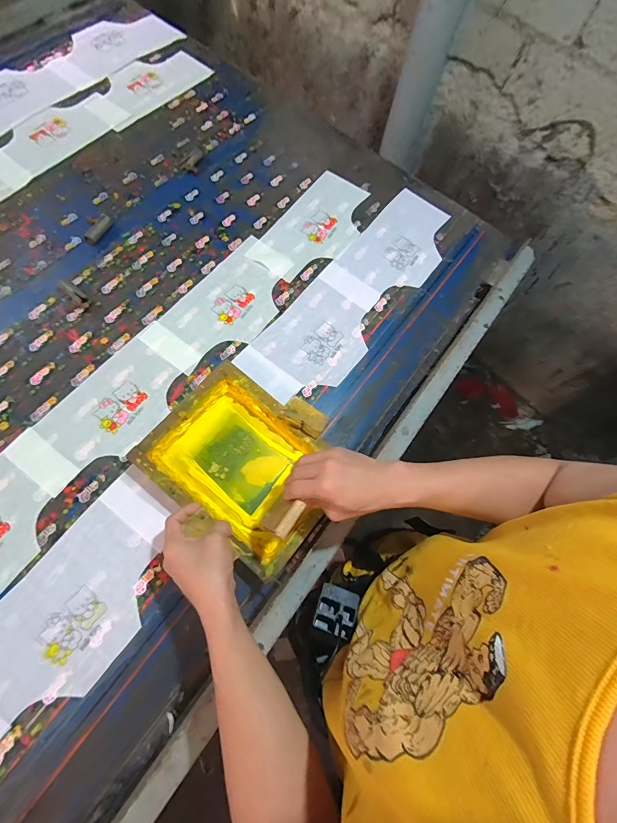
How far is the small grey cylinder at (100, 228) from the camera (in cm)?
66.1
